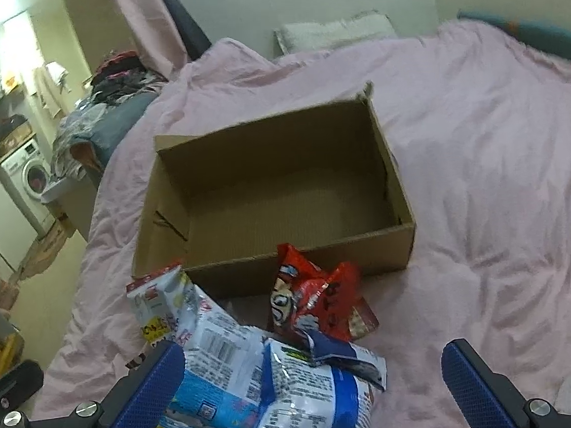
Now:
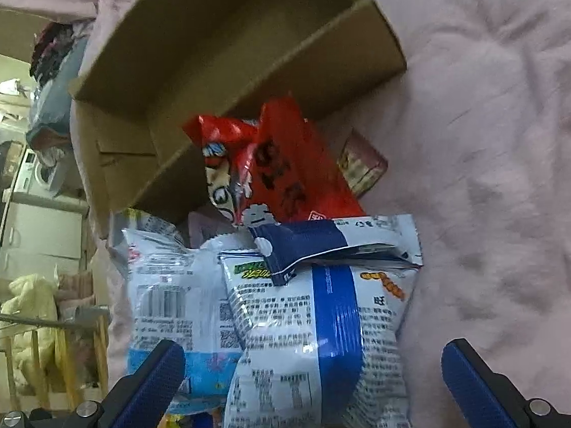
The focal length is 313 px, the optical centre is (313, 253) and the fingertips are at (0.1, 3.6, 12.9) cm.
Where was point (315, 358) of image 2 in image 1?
[333, 410]
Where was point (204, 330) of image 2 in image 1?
[239, 380]
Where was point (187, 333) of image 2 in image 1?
[226, 377]
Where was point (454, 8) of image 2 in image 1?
[451, 237]
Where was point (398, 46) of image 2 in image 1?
[411, 254]
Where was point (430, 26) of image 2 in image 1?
[432, 244]
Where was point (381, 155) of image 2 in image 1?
[376, 318]
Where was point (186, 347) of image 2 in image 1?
[222, 386]
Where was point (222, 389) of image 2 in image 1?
[236, 425]
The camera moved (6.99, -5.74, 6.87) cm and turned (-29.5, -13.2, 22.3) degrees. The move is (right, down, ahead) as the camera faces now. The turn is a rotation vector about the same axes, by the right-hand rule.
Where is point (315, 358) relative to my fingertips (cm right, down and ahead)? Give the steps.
Match in image 1: (333, 410)
Lens distortion: too large to triangulate
Estimated depth ≈ 11.9 cm
Right of the camera = (x - centre x) · depth / focal length = (315 - 313) · 11.9 / 313 = 0.1 cm
Down from the camera = (y - centre y) · depth / focal length = (358 - 253) · 11.9 / 313 = 4.0 cm
Offset = (right, down, depth) - fingertips = (0.1, 4.0, 11.9) - (0.1, 3.6, 12.9) = (0.0, 0.4, -1.0) cm
Between the fingers? yes
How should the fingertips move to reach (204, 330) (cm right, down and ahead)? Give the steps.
Match in image 1: (239, 380)
Lens distortion: significant, but it mostly cancels in the depth
Without the rotation = (239, 380) rotated by (29.5, 13.2, -22.3) degrees = (334, 218)
Shift in x = 334 - 204 = 130 px
Pixels from centre = 334 - 313 = 21 px
Depth = (focal length · move right - pixels from centre · move ahead) / shift = (313 · 6.99 - 21 · 6.87) / 130 = (2187.87 - 144.27) / 130 = 2043.6 / 130 = 15.7 cm
Right of the camera ≈ -5.9 cm
Down from the camera ≈ 4.2 cm
Offset = (right, down, depth) - fingertips = (-5.9, 4.2, 15.7) - (0.1, 3.6, 12.9) = (-6.0, 0.6, 2.8) cm
Between the fingers? no
